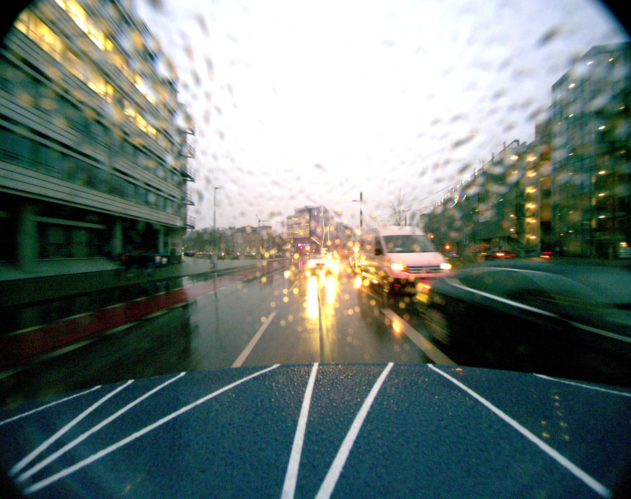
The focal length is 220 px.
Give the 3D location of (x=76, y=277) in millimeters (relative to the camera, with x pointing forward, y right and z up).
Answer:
(13676, -14856, -1596)

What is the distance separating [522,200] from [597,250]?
18.1m

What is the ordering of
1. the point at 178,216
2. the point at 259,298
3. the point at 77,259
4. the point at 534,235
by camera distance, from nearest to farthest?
the point at 259,298 → the point at 77,259 → the point at 178,216 → the point at 534,235

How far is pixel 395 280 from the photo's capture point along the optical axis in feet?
23.1

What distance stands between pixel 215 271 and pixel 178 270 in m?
3.41

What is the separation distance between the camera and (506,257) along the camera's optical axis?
2509cm

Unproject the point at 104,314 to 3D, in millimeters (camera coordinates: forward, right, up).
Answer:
(6406, -6148, -1814)

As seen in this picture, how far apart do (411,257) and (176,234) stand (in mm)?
30978

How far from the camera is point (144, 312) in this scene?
259 inches

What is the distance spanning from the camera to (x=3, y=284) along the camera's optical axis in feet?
34.0

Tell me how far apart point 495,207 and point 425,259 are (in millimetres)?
59243

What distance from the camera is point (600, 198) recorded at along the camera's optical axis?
32945mm

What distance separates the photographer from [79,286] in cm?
1062

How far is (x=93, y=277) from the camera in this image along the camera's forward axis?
546 inches

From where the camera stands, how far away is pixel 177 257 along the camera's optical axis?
29324mm

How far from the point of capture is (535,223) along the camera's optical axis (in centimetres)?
4366

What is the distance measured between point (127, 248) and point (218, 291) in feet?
82.6

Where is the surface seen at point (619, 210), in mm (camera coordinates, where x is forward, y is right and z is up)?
(29861, 40863, 5524)

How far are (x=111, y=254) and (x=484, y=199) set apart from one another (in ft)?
240

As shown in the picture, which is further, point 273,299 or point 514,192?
point 514,192

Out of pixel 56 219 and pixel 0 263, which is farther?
pixel 56 219

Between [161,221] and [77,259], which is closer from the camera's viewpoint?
[77,259]

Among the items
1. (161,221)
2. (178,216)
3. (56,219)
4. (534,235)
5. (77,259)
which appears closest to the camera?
(56,219)
